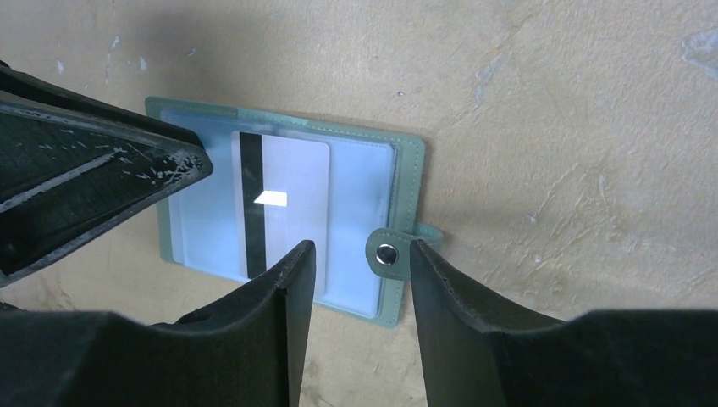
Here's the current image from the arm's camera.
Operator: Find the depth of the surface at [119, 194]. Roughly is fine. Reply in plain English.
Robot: Depth: 14 cm.
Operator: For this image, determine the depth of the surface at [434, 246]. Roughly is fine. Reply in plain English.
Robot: It's roughly 18 cm from the lens.
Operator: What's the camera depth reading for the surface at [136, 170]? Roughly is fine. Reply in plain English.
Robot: Maybe 14 cm.
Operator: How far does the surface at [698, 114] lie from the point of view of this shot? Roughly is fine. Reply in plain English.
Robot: Close to 13 cm.
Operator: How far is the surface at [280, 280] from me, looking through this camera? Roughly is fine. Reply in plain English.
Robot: Close to 10 cm.
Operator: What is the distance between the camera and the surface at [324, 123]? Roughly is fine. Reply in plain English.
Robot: It's about 18 cm away.
